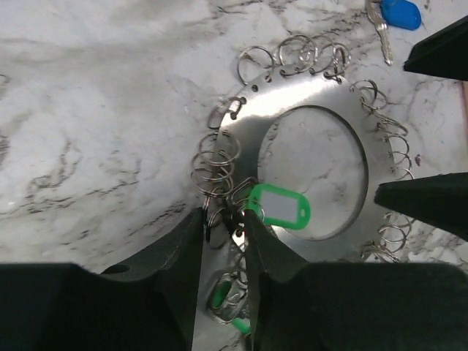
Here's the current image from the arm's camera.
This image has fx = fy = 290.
nearer item, the green key at column 220, row 298 vs the loose blue key at column 401, row 13 ... The green key
grip width for the green tag at column 278, row 207 ... 2.3 cm
true distance the loose blue key at column 401, row 13 to the green tag at column 278, row 207 ... 19.3 cm
the green tag at column 278, row 207 camera depth ... 16.8 cm
